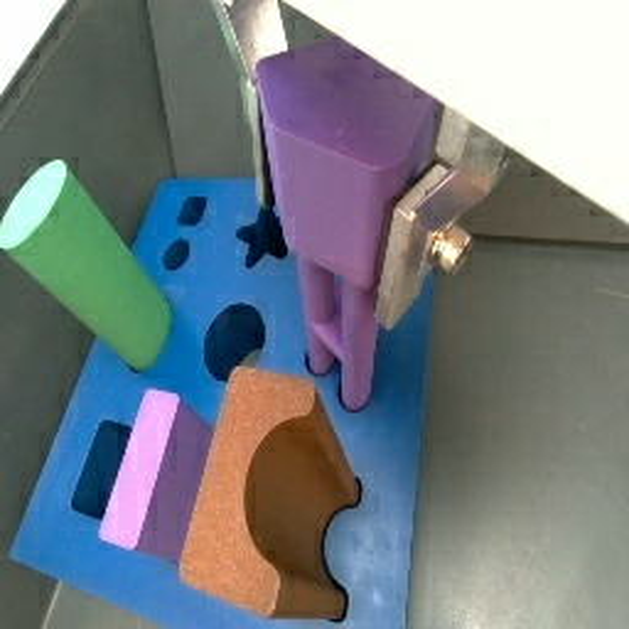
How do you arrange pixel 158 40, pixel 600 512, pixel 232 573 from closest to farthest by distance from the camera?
pixel 232 573
pixel 600 512
pixel 158 40

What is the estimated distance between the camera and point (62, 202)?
0.186 m

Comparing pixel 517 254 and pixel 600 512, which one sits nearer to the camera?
pixel 600 512

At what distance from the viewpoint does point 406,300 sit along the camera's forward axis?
0.454 ft

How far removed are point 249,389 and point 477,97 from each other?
84 millimetres

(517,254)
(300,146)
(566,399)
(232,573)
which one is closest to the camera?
(232,573)

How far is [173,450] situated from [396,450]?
0.111 meters

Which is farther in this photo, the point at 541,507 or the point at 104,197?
the point at 104,197

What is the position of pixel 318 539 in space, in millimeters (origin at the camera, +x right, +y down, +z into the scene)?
(5, 80, 183)

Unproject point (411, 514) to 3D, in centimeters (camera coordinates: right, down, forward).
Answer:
(5.1, 7.2, 18.6)

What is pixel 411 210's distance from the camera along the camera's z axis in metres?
0.110

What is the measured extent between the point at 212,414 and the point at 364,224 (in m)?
0.148

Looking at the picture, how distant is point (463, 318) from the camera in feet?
0.893

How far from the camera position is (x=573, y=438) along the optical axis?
227 mm

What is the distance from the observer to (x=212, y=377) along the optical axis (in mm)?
248

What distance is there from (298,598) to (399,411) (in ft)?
0.364

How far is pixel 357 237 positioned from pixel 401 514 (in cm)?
11.3

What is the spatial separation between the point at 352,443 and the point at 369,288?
8.5 centimetres

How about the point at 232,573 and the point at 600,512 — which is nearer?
the point at 232,573

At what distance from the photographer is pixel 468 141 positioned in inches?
3.97

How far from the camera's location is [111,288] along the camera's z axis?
0.219 metres

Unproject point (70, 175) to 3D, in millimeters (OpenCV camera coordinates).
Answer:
(-119, -53, 192)

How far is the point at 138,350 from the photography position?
24.9 cm
